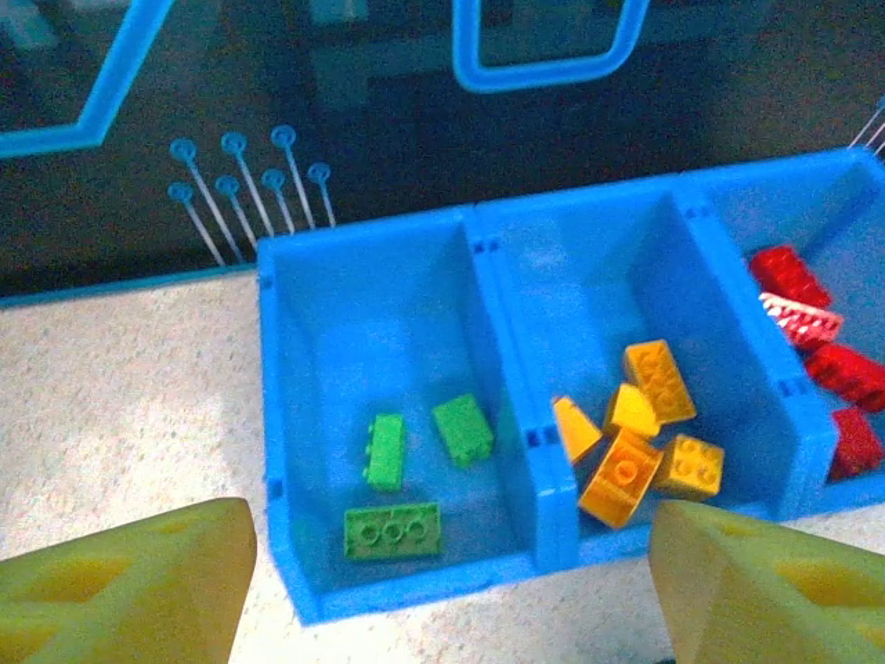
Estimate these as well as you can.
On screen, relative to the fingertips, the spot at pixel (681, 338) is higher.
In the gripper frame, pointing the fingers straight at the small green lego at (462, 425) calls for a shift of 0.8 cm to the right and 16.1 cm down.
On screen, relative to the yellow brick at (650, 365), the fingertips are lower.
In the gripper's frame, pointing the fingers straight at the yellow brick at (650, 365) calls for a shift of 15.6 cm to the right and 14.2 cm down.
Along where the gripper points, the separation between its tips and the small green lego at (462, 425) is 24.4 cm.
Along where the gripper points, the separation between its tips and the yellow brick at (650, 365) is 29.7 cm.
